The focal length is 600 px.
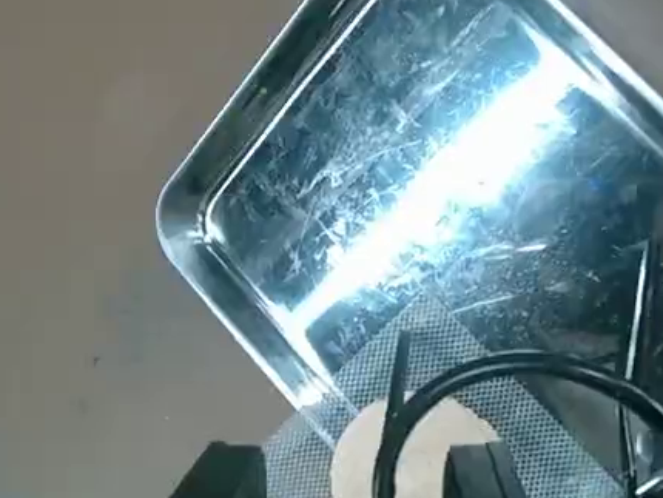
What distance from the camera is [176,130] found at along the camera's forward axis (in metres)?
0.32

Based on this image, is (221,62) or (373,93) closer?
(373,93)

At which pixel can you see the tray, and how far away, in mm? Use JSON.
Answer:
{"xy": [390, 162], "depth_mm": 271}

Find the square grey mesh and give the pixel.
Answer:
(301, 480)

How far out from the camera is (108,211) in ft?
1.14

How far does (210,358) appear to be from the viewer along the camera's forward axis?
33.0 cm

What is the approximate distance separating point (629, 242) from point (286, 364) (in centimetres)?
16.7

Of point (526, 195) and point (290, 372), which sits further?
point (290, 372)

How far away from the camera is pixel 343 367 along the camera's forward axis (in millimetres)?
276

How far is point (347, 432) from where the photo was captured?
0.27 metres

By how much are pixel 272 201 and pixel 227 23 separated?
0.09 m

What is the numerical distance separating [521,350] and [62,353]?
276 mm

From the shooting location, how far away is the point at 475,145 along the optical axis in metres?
0.25

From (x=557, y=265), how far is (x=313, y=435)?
13.5 centimetres

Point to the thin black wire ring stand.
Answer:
(545, 360)

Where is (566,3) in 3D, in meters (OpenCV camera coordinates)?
(0.093, -0.097, 0.231)

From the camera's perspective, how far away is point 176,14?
31.2 cm

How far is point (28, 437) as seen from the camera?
15.81 inches

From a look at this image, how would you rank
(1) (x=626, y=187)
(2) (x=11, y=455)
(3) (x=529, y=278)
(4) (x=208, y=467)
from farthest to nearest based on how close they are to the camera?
(2) (x=11, y=455) → (3) (x=529, y=278) → (1) (x=626, y=187) → (4) (x=208, y=467)

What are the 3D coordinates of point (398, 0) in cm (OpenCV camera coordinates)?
(2.9, -10.7, 26.0)
